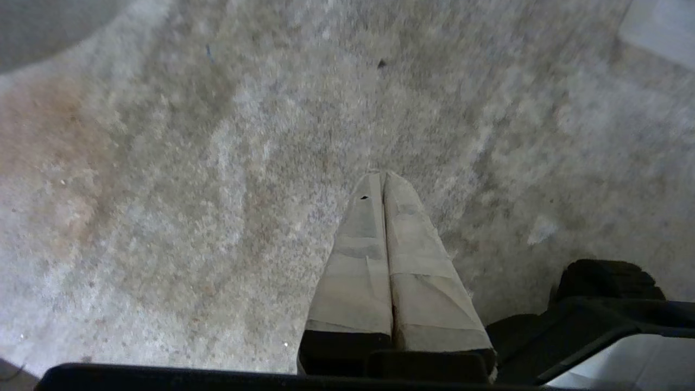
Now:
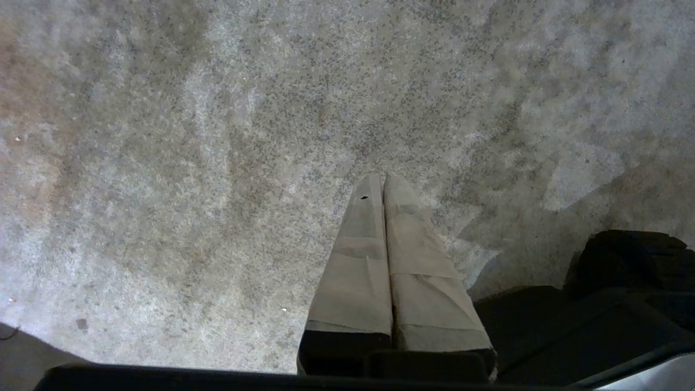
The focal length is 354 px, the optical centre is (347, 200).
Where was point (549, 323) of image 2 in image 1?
[524, 329]
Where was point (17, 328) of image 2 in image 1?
[21, 367]
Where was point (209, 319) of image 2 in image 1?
[213, 356]
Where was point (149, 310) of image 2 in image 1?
[155, 347]
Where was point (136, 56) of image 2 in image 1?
[174, 114]
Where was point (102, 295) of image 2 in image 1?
[111, 331]
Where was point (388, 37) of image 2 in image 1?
[379, 101]
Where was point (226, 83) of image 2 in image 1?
[246, 136]
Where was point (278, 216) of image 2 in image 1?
[284, 251]
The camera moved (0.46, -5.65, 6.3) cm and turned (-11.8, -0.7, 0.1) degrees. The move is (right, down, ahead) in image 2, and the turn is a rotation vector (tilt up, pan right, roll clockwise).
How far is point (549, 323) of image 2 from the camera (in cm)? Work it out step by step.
Match in image 1: (524, 329)
Lens distortion: small
Corrected for the turn = (524, 329) rotated by (11.8, 0.7, -0.1) degrees = (520, 251)
Parallax in y = 251 - 323 = -72 px
Pixels from centre = 251 - 200 = 51 px
Depth = (focal length * move down - pixels from centre * move ahead) / parallax = (354 * (-5.65) - 51 * 6.3) / (-72) = (-2000.1 - 321.3) / (-72) = -2321.4 / (-72) = 32.2 cm
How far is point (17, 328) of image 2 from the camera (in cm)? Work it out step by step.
Match in image 1: (21, 367)
Lens distortion: small
Corrected for the turn = (21, 367) rotated by (11.8, 0.7, -0.1) degrees = (51, 284)
Parallax in y = 284 - 328 = -44 px
Pixels from centre = 284 - 200 = 84 px
Depth = (focal length * move down - pixels from centre * move ahead) / parallax = (354 * (-5.65) - 84 * 6.3) / (-44) = (-2000.1 - 529.2) / (-44) = -2529.3 / (-44) = 57.5 cm
